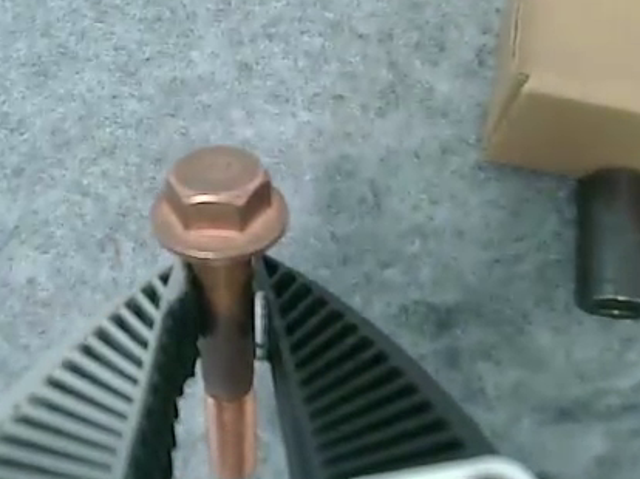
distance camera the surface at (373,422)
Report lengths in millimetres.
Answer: I'd estimate 92 mm.
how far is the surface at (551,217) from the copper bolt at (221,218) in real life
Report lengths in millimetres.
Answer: roughly 110 mm
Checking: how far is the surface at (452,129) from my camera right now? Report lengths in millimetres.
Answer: 198 mm or so.
